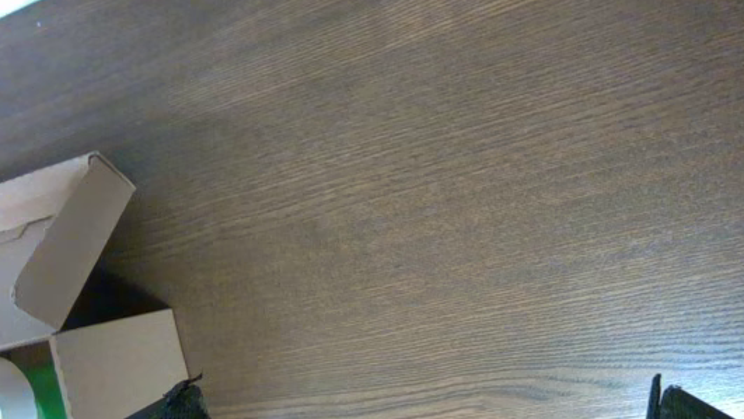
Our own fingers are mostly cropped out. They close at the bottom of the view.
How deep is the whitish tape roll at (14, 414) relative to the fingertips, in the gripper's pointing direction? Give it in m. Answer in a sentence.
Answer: Along the tool axis, the whitish tape roll at (14, 414) sits beyond the tool tip by 0.182 m.
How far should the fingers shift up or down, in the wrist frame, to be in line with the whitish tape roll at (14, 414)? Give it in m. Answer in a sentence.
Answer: In the tool frame, the up-or-down offset from the tool line to the whitish tape roll at (14, 414) is 0.187 m down.
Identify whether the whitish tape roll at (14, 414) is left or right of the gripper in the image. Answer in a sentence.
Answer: The lateral correction needed for the whitish tape roll at (14, 414) is to the left.
